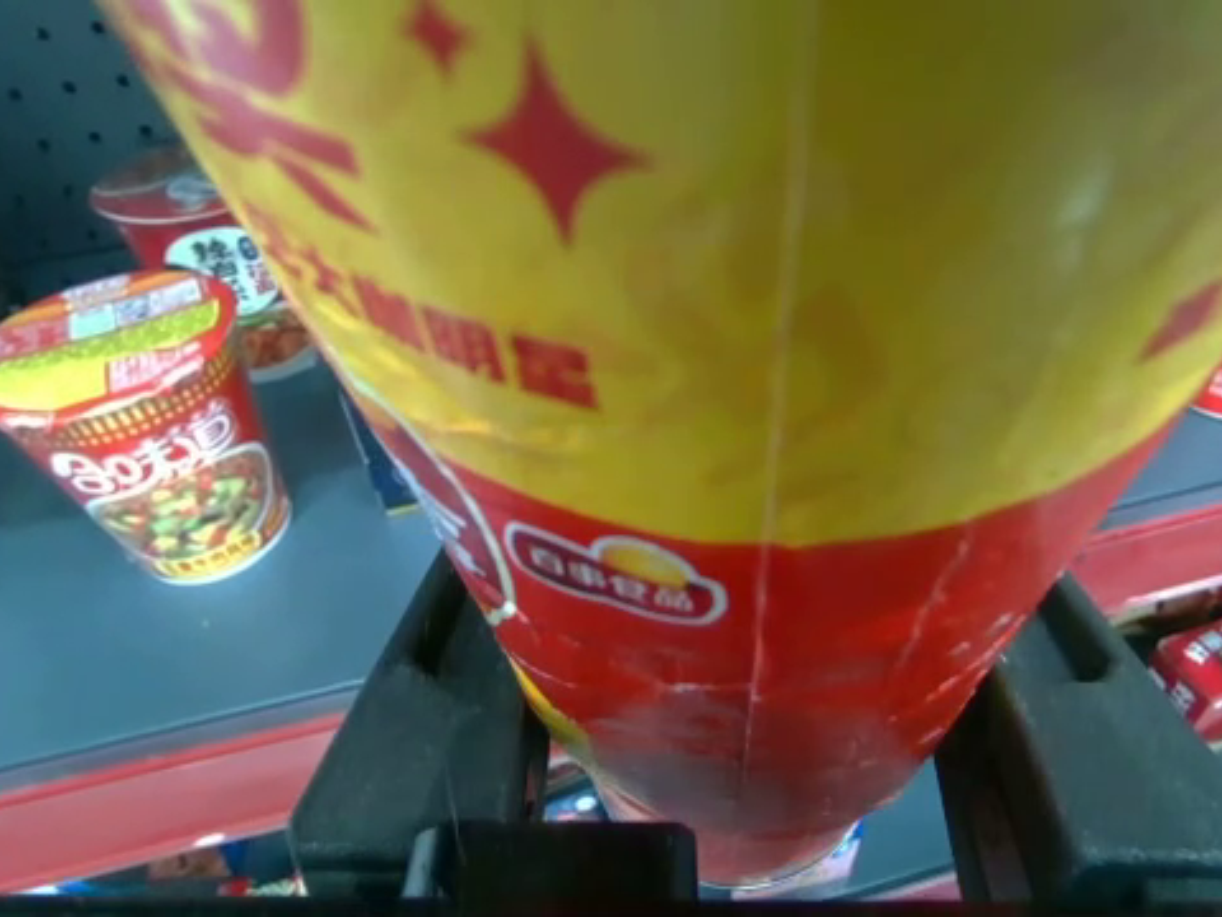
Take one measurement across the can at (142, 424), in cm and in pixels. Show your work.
Physical size ≈ 8.6 cm
Edge pixels: (76, 499), (232, 324)
Apparent size = √((232 − 76)² + (499 − 324)²) = 234 px
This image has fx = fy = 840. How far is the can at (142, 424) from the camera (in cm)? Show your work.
Distance = focal length × physical size / apparent size = 840 × 8.6 / 234 = 30.9 cm
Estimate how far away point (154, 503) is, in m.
0.309
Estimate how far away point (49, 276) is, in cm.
45.0
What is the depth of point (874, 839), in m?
0.649
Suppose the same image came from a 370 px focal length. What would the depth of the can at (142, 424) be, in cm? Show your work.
Distance = focal length × physical size / apparent size = 370 × 8.6 / 234 = 13.6 cm
